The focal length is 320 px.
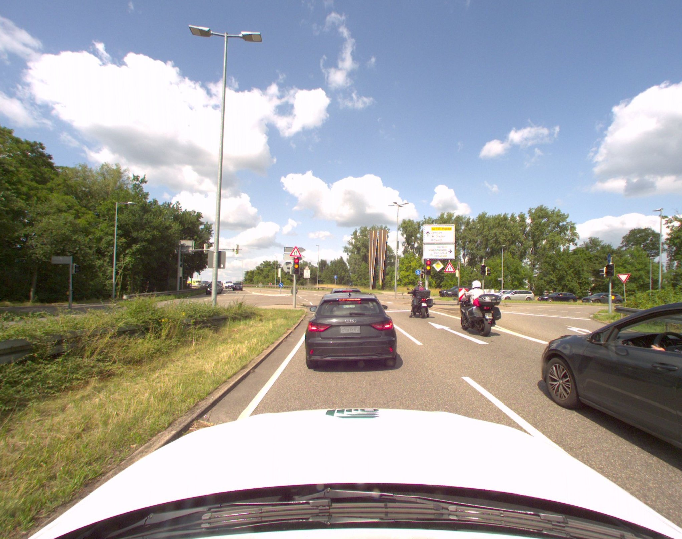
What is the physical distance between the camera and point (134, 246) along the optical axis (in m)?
31.4

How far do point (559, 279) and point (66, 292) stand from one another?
90.5m

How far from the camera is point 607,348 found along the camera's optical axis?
10.9ft

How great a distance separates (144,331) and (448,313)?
1410 centimetres

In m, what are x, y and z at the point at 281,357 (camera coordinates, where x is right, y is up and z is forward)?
(-1.33, -1.93, 7.18)

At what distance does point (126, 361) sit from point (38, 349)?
1.06 metres

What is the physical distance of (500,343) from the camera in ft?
27.3

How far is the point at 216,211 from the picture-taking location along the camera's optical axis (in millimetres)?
11240

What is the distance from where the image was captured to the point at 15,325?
14.5ft

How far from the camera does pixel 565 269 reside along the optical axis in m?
72.3

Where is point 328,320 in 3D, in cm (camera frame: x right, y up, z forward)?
(-23, -92, 583)

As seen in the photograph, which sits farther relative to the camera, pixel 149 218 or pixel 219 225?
pixel 149 218

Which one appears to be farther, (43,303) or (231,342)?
(43,303)

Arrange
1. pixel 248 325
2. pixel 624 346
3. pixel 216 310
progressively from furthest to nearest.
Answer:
pixel 248 325 → pixel 216 310 → pixel 624 346

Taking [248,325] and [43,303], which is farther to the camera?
[43,303]

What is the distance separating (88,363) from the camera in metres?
4.58

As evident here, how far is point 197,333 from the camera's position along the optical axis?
26.6 feet

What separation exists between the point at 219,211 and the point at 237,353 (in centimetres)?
609

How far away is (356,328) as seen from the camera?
590 centimetres

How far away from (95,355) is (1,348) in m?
1.23

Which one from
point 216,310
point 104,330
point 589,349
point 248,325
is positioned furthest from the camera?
point 248,325

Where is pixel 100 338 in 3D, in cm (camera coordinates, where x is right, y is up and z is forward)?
(-383, -109, 521)

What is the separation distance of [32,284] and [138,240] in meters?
9.61
